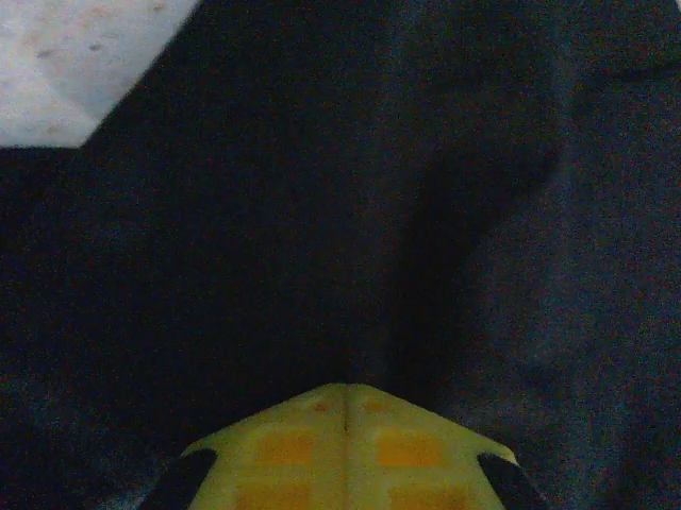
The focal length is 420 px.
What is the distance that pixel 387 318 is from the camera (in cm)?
10.6

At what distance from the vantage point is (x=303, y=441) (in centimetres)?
6.7

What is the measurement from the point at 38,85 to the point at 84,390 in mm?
57

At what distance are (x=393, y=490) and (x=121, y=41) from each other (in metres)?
0.091

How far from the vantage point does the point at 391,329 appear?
107 millimetres

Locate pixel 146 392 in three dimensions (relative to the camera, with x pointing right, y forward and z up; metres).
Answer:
(-0.040, 0.085, -0.029)

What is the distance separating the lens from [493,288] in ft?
0.390

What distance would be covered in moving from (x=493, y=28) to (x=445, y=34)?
21mm

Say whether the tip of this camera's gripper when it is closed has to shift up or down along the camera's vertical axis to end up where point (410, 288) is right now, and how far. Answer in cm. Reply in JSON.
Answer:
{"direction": "up", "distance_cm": 2.5}

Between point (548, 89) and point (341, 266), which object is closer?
point (341, 266)

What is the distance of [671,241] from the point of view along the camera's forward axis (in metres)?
0.159

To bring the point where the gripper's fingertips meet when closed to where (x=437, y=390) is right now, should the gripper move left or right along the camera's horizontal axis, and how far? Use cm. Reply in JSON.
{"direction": "right", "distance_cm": 2.5}

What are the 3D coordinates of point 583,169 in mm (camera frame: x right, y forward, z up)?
(87, 147, 31)

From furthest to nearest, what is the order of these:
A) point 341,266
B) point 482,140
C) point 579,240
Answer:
point 579,240 → point 482,140 → point 341,266

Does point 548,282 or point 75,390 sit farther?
point 548,282

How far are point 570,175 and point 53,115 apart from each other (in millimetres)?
147

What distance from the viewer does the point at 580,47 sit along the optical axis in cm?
14.7

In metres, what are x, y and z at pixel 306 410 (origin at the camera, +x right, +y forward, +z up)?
(-0.006, 0.076, -0.029)

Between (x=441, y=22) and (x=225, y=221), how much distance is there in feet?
0.274

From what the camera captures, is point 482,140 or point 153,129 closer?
point 153,129

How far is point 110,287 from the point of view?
83mm

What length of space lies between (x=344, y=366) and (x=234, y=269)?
0.035 metres

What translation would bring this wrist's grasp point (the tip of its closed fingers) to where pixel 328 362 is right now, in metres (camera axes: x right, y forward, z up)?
(-0.004, 0.006, 0.008)

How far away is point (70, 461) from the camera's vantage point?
8.0cm

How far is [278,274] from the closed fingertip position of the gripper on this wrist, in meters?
0.034

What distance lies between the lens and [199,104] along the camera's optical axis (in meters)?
0.089

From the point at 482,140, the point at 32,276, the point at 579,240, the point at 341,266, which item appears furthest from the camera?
the point at 579,240
